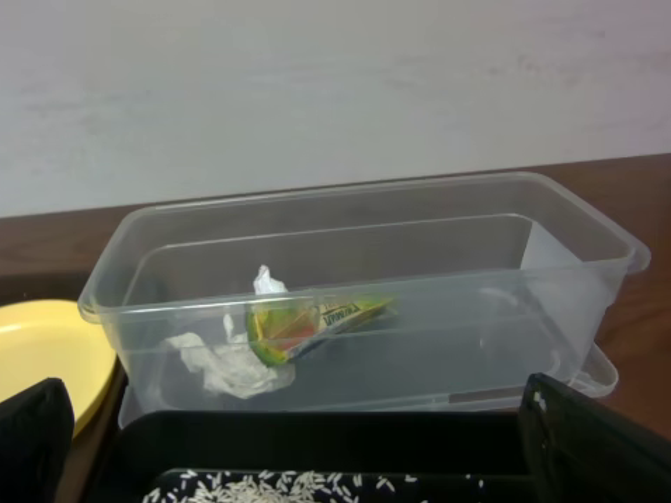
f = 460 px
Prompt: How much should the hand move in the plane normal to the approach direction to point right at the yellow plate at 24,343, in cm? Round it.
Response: left 22 centimeters and down 16 centimeters

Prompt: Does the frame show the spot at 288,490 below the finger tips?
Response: yes

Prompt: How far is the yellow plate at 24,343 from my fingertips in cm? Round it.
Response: 36 centimeters

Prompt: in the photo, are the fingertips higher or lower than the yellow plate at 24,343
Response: lower

